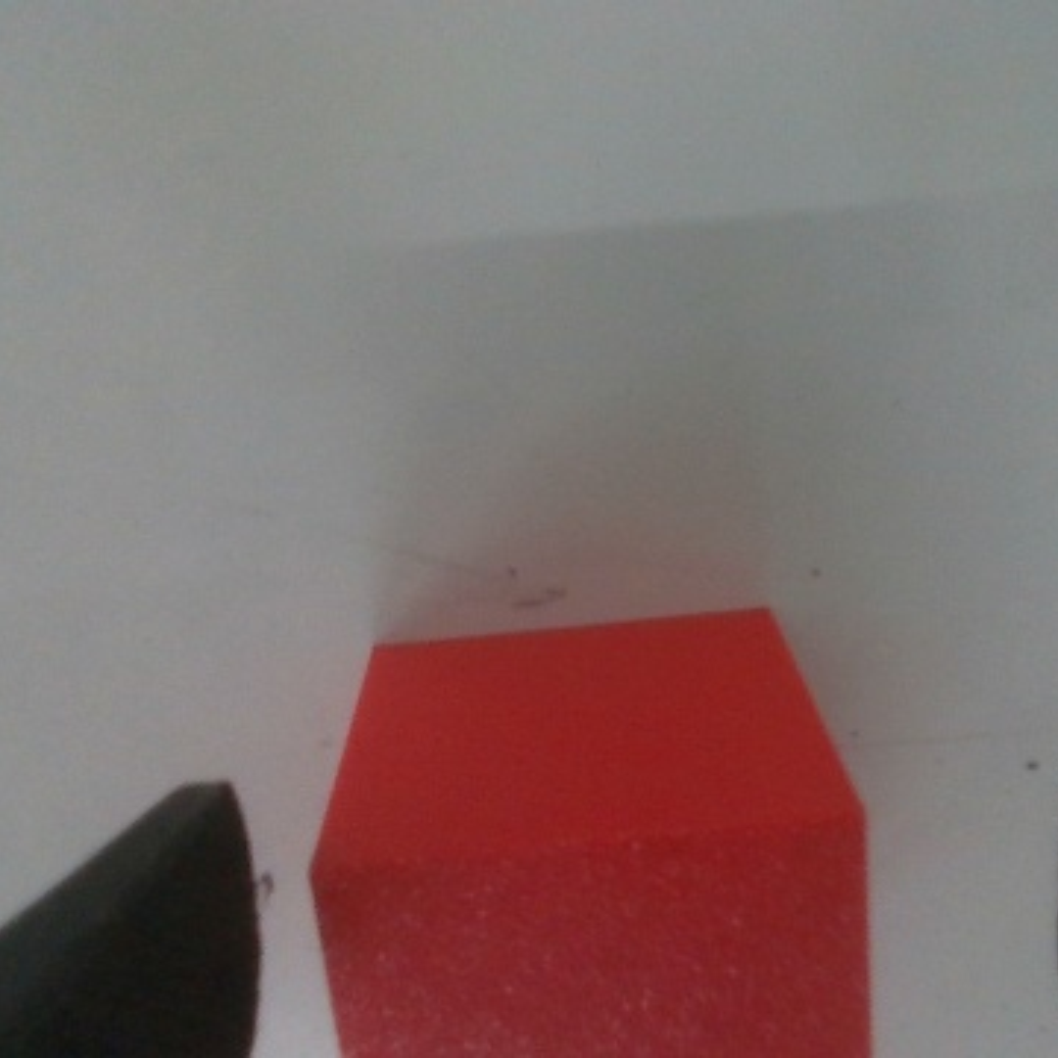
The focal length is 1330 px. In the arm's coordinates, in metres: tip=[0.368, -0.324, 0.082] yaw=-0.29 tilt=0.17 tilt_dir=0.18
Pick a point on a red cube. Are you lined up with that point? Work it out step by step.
Red cube: pixel (592, 853)
Going straight down, the gripper lands at: (669, 866)
Gap right in the picture ≈ -0.007 m
Gap up in the picture ≈ 0.002 m
Picture right, in the arm's axes = (cos(yaw), sin(yaw)) = (cos(-0.29), sin(-0.29)) = (0.958, -0.286)
Picture up, in the arm's axes = (-sin(yaw), cos(yaw)) = (0.286, 0.958)
Move = gap right · picture right + gap up · picture up = -0.007 · (0.958, -0.286) + 0.002 · (0.286, 0.958) = (-0.006, 0.004) m
Goal = tip + move = (0.368, -0.324) + (-0.006, 0.004) = (0.362, -0.320) m
Length of the move = √((-0.006)² + 0.004²) = 0.007 m
Lined up (within 0.02 m)? 0.007 < 0.02, so yes
